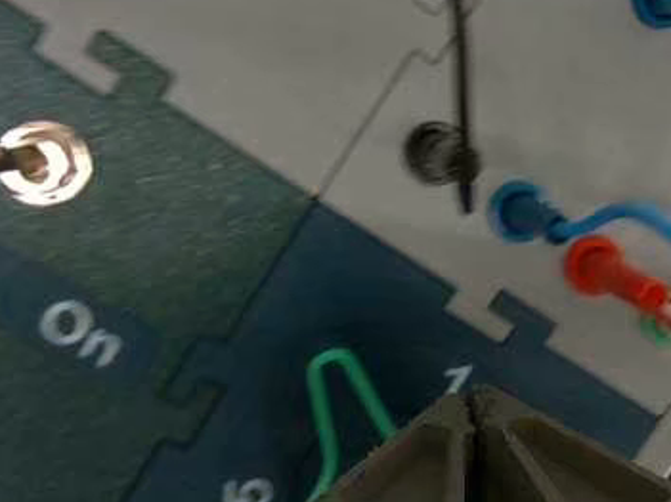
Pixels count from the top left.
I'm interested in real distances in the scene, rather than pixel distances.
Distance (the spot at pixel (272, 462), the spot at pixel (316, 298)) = 3.9 centimetres
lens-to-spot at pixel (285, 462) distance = 18.6 centimetres
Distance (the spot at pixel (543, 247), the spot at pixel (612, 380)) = 3.8 centimetres
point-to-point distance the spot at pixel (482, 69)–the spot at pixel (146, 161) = 7.3 centimetres
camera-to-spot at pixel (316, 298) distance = 18.0 centimetres
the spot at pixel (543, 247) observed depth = 18.3 centimetres
